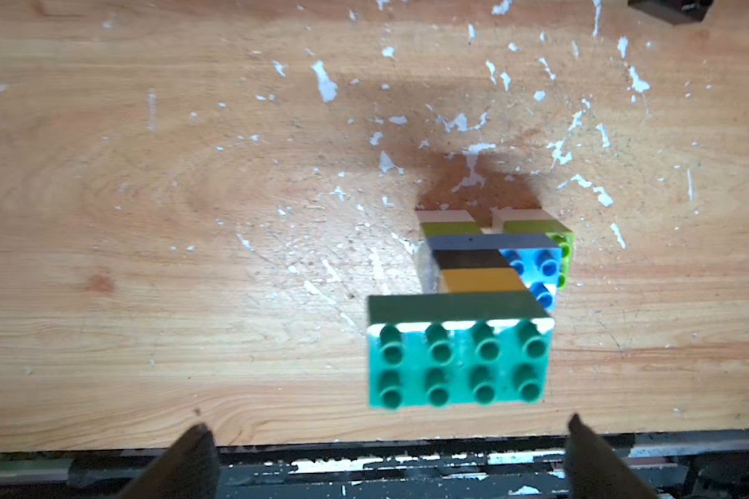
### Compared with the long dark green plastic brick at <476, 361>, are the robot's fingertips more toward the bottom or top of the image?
bottom

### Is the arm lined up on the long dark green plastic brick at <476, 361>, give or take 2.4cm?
nope

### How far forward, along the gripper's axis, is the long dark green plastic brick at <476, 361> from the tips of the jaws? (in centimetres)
4.2

